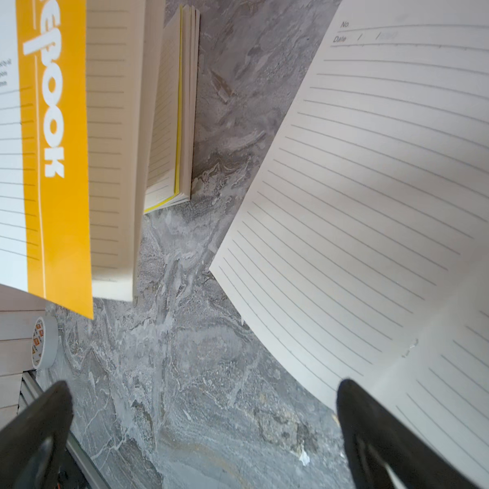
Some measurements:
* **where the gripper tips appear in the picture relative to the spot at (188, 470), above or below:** above
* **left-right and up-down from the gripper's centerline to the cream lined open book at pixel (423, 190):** right 4.6 in; up 1.8 in
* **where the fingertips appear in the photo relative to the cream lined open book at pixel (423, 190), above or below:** below
